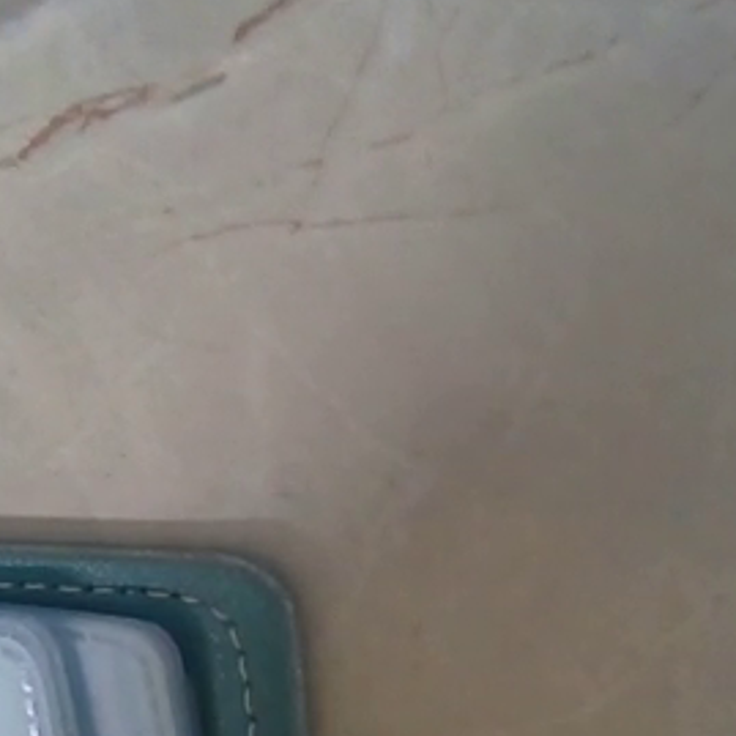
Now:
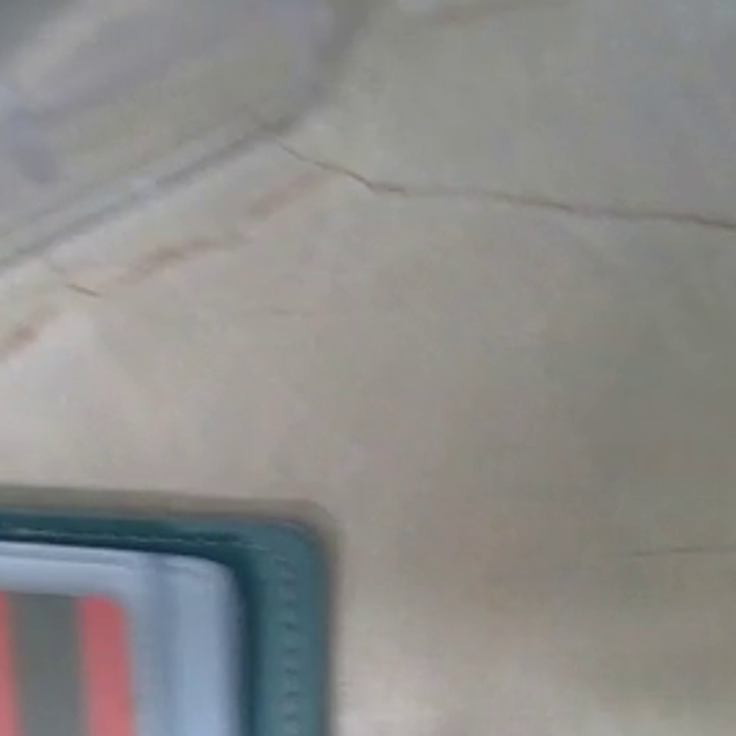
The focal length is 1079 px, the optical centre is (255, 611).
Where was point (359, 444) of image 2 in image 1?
[428, 454]
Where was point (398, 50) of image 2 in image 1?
out of view
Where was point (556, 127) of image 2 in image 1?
out of view
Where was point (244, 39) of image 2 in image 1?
out of view
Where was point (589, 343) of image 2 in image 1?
out of view
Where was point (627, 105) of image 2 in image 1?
out of view
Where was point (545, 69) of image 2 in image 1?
out of view
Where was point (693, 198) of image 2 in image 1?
out of view
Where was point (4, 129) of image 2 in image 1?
out of view
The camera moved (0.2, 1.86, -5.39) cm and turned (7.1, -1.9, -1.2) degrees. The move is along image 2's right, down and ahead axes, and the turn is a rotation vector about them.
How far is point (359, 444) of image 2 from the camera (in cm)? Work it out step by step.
Match in image 1: (428, 454)
Lens distortion: small
Corrected for the turn = (428, 454) rotated by (-7.1, 1.9, 1.2) degrees = (465, 592)
Parallax in y = 592 − 444 = 148 px
Pixels from centre = 592 − 611 = -19 px
Depth = (focal length × move down − pixels from centre × move ahead) ÷ parallax = (1079 × 1.86 − (-19) × (-5.39)) ÷ 148 = (2006.94 − 102.41) ÷ 148 = 1904.53 ÷ 148 = 12.9 cm
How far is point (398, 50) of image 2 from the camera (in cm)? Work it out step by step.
Match in image 1: out of view, so can't triangulate
Depth by eye ≈ 11.5 cm
